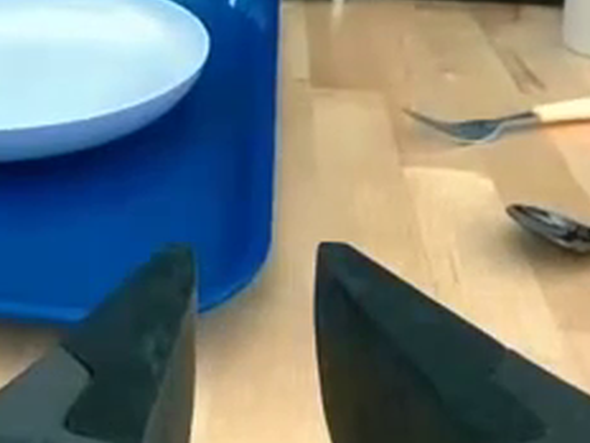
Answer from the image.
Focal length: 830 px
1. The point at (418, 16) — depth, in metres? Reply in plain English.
In camera coordinates, the point at (418, 16) has a depth of 0.692 m.
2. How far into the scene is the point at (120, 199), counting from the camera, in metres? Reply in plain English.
The range from the camera to the point at (120, 199) is 0.413 m.
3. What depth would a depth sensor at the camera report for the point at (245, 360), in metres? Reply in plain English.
Along the camera's viewing axis, the point at (245, 360) is 0.329 m out.
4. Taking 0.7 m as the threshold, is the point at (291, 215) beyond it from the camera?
No.
